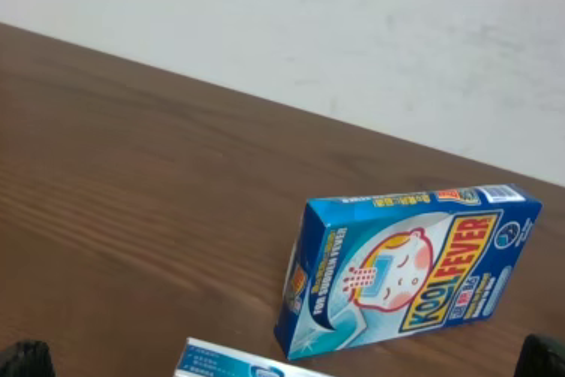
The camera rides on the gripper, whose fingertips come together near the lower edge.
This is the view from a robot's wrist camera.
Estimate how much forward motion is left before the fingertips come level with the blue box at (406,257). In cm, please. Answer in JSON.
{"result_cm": 17.5}

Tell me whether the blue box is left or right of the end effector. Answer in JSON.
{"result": "right"}

